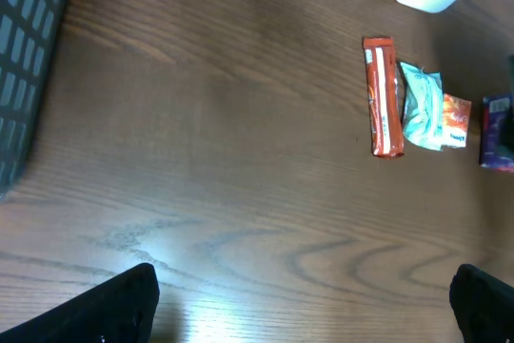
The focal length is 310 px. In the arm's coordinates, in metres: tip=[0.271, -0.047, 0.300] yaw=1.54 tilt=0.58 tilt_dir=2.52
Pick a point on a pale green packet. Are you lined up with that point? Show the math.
Pale green packet: at (424, 110)
Where the gripper would land: (216, 202)
Offset right in the picture: about 0.290 m
Offset up in the picture: about 0.130 m
Picture right, in the arm's axes = (cos(yaw), sin(yaw)) = (cos(1.54), sin(1.54)) = (0.031, 1.000)
Picture up, in the arm's axes = (-sin(yaw), cos(yaw)) = (-1.000, 0.031)
Move = offset right * picture right + offset up * picture up = 0.290 * (0.031, 1.000) + 0.130 * (-1.000, 0.031) = (-0.121, 0.294) m
New position = tip + move = (0.271, -0.047) + (-0.121, 0.294) = (0.150, 0.247) m
Length of the move = sqrt((-0.121)^2 + 0.294^2) = 0.318 m
Lined up (within 0.02 m)? 0.318 >= 0.02, so no
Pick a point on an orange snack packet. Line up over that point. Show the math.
Orange snack packet: at (387, 136)
Where the gripper would land: (216, 202)
Offset right in the picture: about 0.237 m
Offset up in the picture: about 0.090 m
Picture right, in the arm's axes = (cos(yaw), sin(yaw)) = (cos(1.54), sin(1.54)) = (0.031, 1.000)
Picture up, in the arm's axes = (-sin(yaw), cos(yaw)) = (-1.000, 0.031)
Move = offset right * picture right + offset up * picture up = 0.237 * (0.031, 1.000) + 0.090 * (-1.000, 0.031) = (-0.083, 0.240) m
New position = tip + move = (0.271, -0.047) + (-0.083, 0.240) = (0.188, 0.193) m
Length of the move = sqrt((-0.083)^2 + 0.240^2) = 0.254 m
Lined up already (within 0.02 m)? 0.254 >= 0.02, so no
